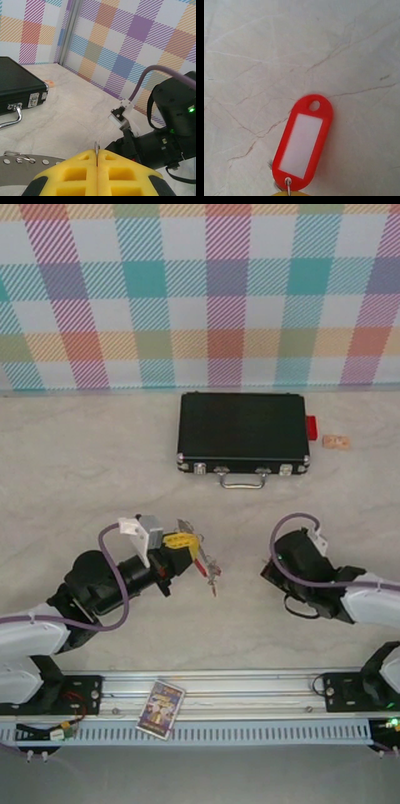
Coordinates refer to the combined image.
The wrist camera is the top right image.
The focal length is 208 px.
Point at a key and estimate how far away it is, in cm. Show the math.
Pixel: (302, 140)
Edges: (282, 136), (323, 149)
Apparent size = √((323 − 282)² + (149 − 136)²) = 43 px
Physical size ≈ 2.2 cm
Depth = focal length × physical size / apparent size = 208 × 2.2 / 43 = 10.6 cm
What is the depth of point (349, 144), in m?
0.099
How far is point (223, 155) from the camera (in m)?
0.147
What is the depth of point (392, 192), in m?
0.089
